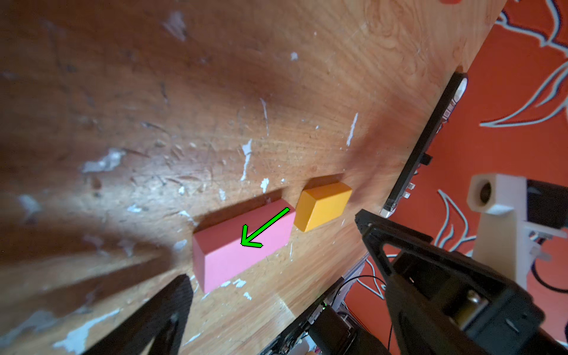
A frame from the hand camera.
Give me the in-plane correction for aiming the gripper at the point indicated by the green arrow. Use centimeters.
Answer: Left by 2.3cm / up by 1.1cm.
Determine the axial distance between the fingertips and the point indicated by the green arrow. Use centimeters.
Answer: Approximately 1.4cm.
